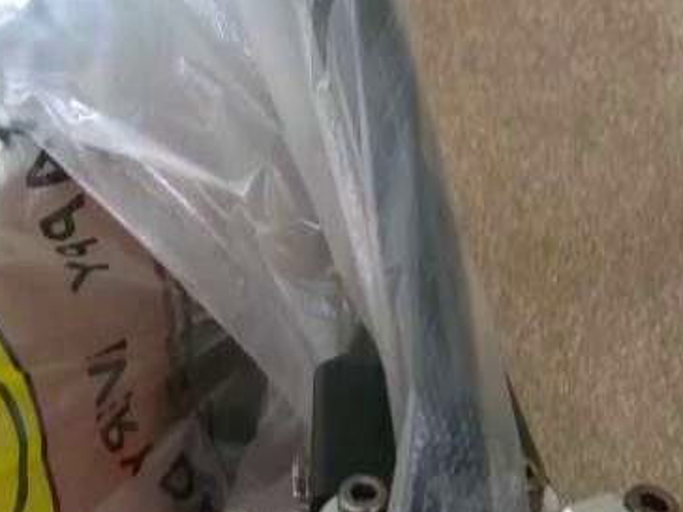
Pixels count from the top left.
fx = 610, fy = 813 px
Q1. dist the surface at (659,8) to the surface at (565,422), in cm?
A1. 18.1 cm

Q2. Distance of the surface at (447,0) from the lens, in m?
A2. 0.414 m

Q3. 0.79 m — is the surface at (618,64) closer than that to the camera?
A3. yes

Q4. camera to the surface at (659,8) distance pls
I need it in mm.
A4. 351 mm

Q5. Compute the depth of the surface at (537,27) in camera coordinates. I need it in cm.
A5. 38.2 cm

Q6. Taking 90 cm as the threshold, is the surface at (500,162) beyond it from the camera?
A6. no

